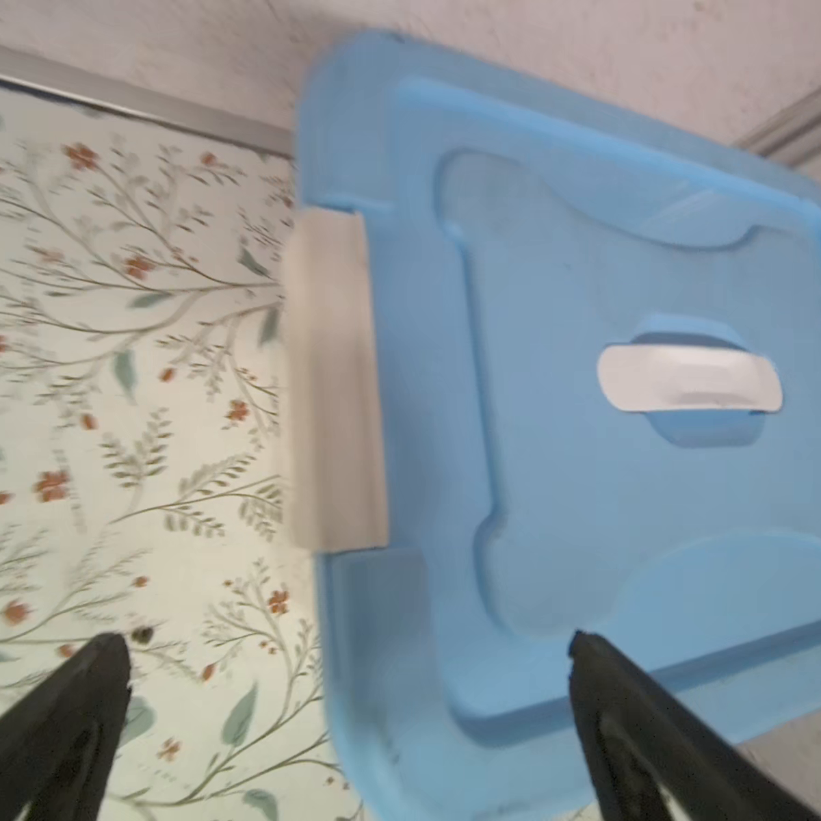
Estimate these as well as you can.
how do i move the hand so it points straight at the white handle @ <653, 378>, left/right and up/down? Right 119 millimeters; up 14 millimeters.
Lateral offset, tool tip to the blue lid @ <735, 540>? Right 153 millimeters.
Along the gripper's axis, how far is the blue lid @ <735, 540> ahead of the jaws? About 74 millimeters.
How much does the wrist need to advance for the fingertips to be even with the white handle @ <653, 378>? About 99 millimeters.
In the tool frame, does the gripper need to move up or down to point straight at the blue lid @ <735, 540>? Down.
